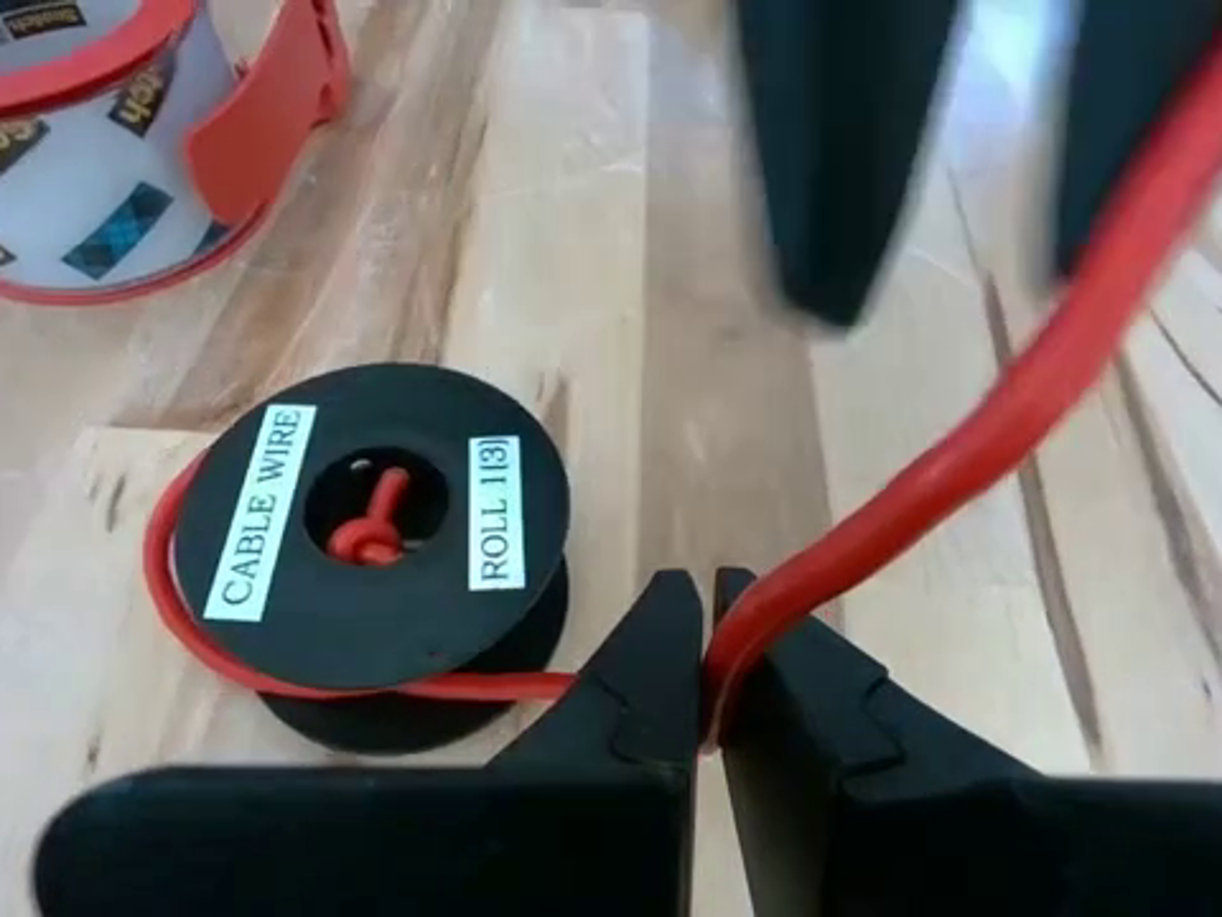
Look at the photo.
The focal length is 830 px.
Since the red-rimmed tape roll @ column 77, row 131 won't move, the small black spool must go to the left in the image to meet it.
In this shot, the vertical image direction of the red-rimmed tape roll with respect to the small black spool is up.
